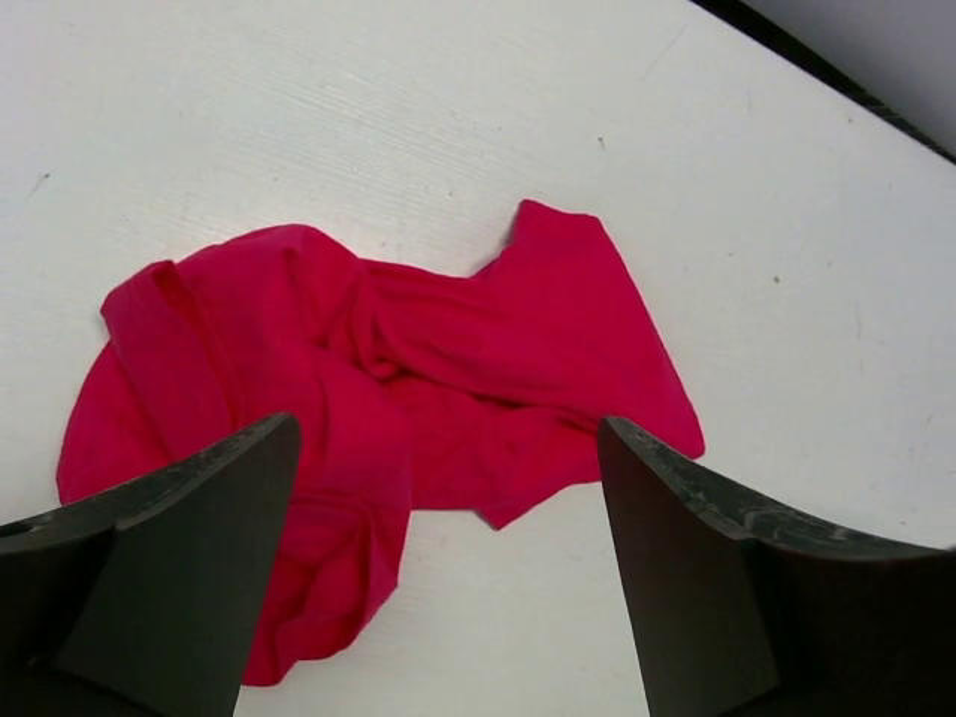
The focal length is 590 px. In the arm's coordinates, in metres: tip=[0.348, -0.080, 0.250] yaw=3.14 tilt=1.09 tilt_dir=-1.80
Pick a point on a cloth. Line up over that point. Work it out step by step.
Cloth: pixel (439, 392)
Where the gripper would land: (333, 441)
Error right in the picture ≈ 0.071 m
Error up in the picture ≈ 0.032 m
Picture right, in the arm's axes = (cos(yaw), sin(yaw)) = (cos(3.14), sin(3.14)) = (-1.000, 0.002)
Picture up, in the arm's axes = (-sin(yaw), cos(yaw)) = (-0.002, -1.000)
Move = error right · picture right + error up · picture up = 0.071 · (-1.000, 0.002) + 0.032 · (-0.002, -1.000) = (-0.071, -0.032) m
Target = tip + move = (0.348, -0.080) + (-0.071, -0.032) = (0.277, -0.112) m
Distance to move = √((-0.071)² + (-0.032)²) = 0.078 m
Lined up to begin with (within 0.02 m)? 0.078 ≥ 0.02, so no
